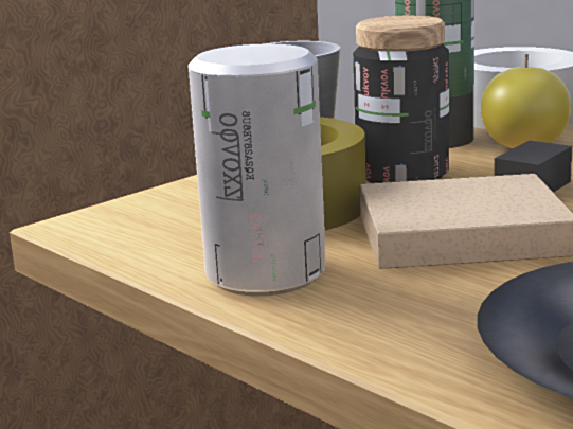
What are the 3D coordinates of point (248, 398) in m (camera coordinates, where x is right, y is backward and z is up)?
(-0.045, -1.233, -0.220)

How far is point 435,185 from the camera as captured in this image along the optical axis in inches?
24.82

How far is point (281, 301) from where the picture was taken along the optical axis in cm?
53.0

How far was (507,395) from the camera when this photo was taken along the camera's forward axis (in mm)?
428

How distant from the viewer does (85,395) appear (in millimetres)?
1065

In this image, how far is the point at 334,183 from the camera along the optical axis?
62.1cm

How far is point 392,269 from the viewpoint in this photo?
22.16 inches

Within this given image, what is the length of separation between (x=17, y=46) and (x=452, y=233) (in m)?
0.53

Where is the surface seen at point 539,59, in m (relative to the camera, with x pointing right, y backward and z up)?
(0.220, -0.887, 0.134)

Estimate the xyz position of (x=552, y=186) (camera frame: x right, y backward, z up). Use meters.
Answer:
(0.174, -0.670, 0.018)

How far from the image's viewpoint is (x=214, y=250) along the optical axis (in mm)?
538

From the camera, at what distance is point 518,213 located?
575 millimetres

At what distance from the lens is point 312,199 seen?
1.744ft
